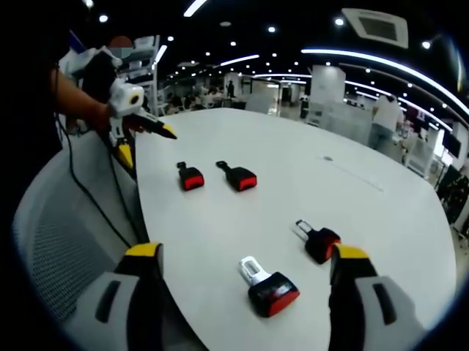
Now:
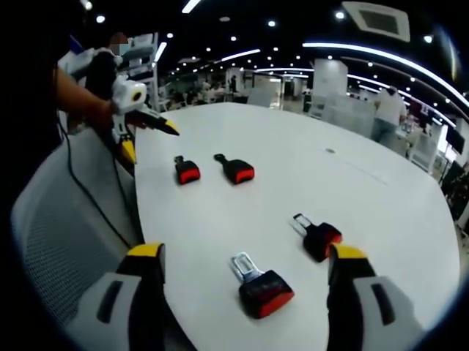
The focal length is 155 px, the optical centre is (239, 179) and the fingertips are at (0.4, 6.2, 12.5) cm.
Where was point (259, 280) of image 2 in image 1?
[266, 281]
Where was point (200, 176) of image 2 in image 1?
[204, 183]
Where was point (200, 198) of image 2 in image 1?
[204, 205]
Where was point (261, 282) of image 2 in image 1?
[269, 283]
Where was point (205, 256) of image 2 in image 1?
[212, 260]
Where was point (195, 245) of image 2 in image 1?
[201, 250]
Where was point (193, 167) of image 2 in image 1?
[197, 173]
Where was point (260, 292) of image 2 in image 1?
[269, 293]
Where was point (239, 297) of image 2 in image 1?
[248, 298]
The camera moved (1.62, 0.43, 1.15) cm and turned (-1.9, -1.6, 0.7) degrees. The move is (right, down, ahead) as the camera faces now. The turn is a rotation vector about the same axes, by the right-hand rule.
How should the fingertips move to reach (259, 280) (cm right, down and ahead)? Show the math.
Same point in image 1: (266, 281)
Lens distortion: too large to triangulate
Depth ≈ 14.1 cm
Right of the camera ≈ 2.1 cm
Down from the camera ≈ 11.0 cm
From the fingertips = (right, down, depth) - fingertips = (2.1, 11.0, 14.1) - (0.4, 6.2, 12.5) = (1.7, 4.8, 1.6) cm
Between the fingers? no
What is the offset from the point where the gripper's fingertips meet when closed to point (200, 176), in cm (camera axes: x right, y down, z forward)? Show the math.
Same point in image 1: (204, 183)
Lens distortion: small
Corrected for the turn = (204, 183) rotated by (1.9, 1.6, -0.7) degrees = (209, 178)
Disparity in x = 209 - 200 = 9 px, too small to triangulate
Depth ≈ 34.4 cm
Right of the camera ≈ -8.8 cm
Down from the camera ≈ -0.5 cm
From the fingertips = (right, down, depth) - fingertips = (-8.8, -0.5, 34.4) - (0.4, 6.2, 12.5) = (-9.2, -6.7, 21.9) cm
Between the fingers? no
